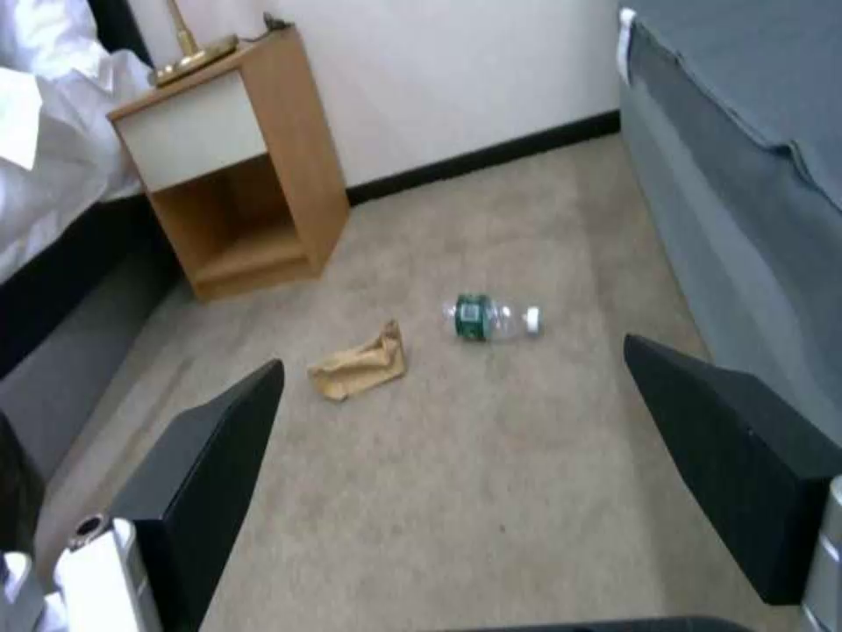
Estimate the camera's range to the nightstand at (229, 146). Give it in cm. 100.8 cm
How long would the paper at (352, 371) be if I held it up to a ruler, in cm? 16.6 cm
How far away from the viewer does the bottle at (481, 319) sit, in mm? 762 mm
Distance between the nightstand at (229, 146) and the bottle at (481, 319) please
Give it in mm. 677 mm
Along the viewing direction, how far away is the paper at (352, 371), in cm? 79.5 cm
